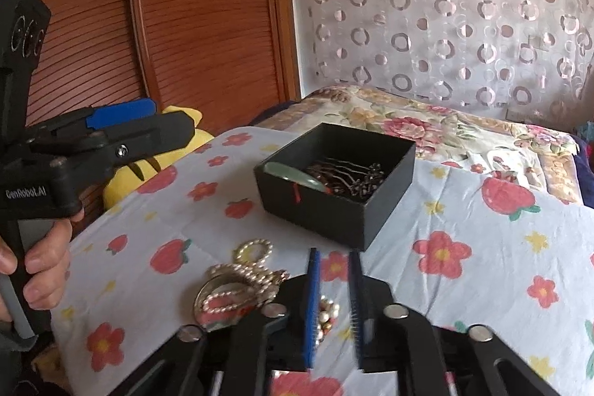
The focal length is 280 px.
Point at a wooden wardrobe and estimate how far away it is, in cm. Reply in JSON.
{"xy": [195, 39], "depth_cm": 80.0}
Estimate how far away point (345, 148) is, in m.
0.342
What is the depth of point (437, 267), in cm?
22.2
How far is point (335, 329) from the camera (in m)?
0.184
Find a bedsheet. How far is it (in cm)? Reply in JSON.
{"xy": [470, 248], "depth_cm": 23.5}
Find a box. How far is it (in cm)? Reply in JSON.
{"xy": [349, 222], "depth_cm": 22.7}
